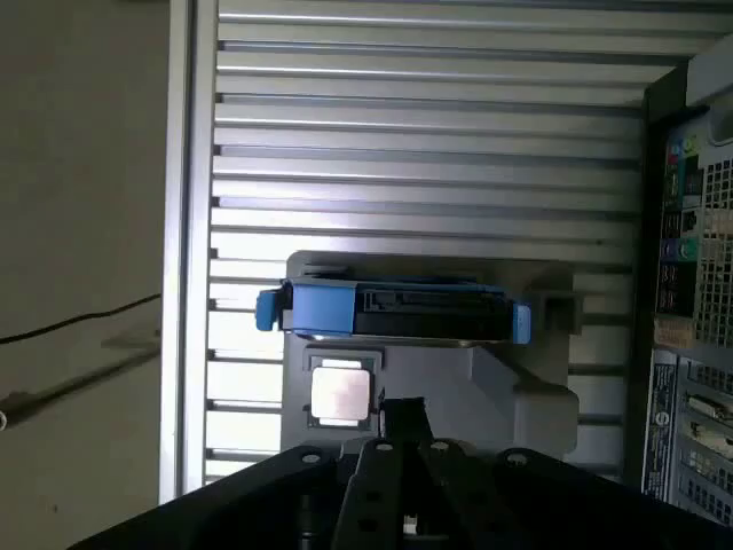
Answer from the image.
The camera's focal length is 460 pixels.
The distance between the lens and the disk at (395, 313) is 0.192 meters.
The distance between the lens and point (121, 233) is 1.127 meters.
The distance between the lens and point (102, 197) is 1.126 meters.
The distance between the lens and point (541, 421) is 0.204 meters.
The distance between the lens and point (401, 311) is 0.192 meters.
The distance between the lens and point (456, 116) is 0.339 meters.
